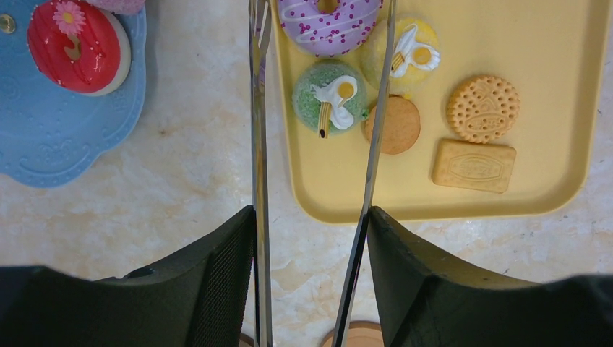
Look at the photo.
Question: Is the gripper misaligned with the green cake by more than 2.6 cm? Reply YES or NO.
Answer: NO

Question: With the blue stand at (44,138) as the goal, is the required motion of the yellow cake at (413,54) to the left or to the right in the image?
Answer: left

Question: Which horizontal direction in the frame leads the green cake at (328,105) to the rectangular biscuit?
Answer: right

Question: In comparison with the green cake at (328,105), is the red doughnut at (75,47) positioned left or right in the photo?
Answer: left

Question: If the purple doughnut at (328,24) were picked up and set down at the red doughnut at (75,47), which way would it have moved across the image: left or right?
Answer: left

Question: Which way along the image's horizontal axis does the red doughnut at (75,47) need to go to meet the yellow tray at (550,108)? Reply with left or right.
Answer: right

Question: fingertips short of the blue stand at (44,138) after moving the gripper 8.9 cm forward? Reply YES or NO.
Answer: YES

